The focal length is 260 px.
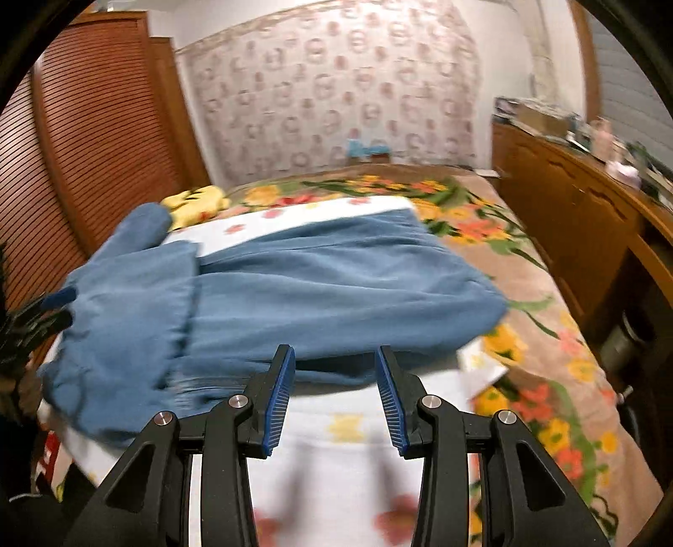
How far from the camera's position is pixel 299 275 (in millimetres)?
259

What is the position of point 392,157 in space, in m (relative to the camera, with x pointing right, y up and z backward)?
(0.432, 0.973, -1.765)

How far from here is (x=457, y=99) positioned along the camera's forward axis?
1349 mm

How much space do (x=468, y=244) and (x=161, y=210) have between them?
0.788 metres

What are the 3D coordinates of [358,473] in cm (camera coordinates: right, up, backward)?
(1.4, -10.8, -12.5)

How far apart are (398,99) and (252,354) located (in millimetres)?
1953

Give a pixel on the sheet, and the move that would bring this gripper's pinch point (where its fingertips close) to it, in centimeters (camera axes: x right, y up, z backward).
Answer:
(345, 442), offset (0.5, -5.8, -1.2)

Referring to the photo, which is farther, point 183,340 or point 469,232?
point 469,232

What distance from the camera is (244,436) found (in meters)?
0.064

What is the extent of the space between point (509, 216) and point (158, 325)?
1.037 m

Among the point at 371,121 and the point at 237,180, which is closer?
the point at 371,121

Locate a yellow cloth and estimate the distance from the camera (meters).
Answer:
[198, 202], 1.035 meters

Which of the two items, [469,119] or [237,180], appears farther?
[237,180]

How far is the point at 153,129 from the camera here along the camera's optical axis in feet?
2.890

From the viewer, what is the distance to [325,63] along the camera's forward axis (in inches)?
53.27

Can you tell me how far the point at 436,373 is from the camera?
0.174m

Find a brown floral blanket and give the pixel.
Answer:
[526,320]

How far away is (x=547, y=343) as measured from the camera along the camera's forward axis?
1.267 ft

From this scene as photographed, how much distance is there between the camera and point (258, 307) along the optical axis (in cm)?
23.3

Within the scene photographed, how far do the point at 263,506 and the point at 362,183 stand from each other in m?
1.225

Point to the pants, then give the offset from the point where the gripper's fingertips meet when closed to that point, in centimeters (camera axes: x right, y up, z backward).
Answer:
(320,286), offset (-1.4, 3.8, -10.6)
